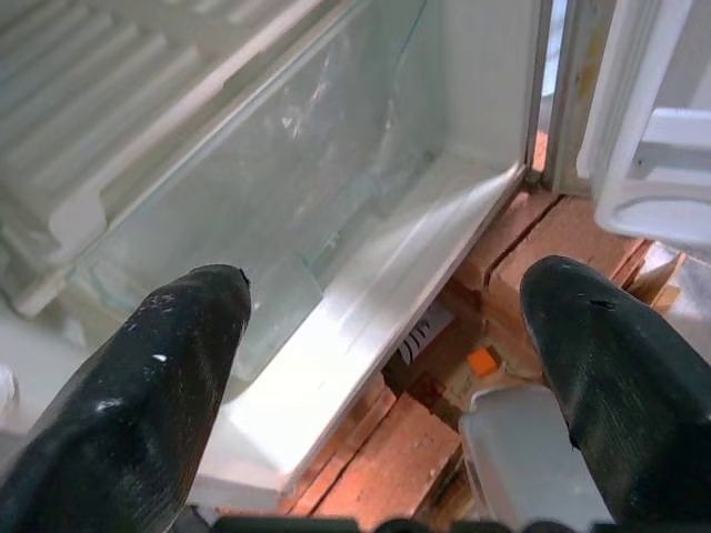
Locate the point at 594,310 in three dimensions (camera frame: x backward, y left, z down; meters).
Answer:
(-0.073, -0.038, 0.007)

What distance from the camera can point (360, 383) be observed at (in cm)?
39.2

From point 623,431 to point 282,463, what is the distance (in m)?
0.340

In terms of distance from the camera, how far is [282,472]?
14.18 inches

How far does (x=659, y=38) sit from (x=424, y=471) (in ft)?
1.460

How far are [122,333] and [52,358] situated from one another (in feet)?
0.637

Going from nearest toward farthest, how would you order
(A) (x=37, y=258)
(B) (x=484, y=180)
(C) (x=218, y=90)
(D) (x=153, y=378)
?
(D) (x=153, y=378) < (A) (x=37, y=258) < (C) (x=218, y=90) < (B) (x=484, y=180)

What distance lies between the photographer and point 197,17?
0.265 m

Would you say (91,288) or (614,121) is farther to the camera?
(614,121)

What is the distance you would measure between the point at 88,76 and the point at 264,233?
153 millimetres

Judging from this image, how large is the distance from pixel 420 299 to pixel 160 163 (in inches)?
10.05

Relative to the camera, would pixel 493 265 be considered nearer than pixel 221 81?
No

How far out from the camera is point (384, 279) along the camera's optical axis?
1.431 ft

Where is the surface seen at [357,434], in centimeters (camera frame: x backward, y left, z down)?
(-50.0, 0.0, 18.9)

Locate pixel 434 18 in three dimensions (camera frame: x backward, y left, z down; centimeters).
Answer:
(-38.5, -6.6, -21.0)

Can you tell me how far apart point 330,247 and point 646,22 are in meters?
0.294

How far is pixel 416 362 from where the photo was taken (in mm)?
630

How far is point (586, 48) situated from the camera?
34.7 cm

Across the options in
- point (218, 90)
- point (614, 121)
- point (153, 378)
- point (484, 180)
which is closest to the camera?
point (153, 378)

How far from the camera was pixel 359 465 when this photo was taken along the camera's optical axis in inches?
20.16

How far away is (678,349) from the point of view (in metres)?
0.063

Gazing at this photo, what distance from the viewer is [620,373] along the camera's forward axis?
0.067m
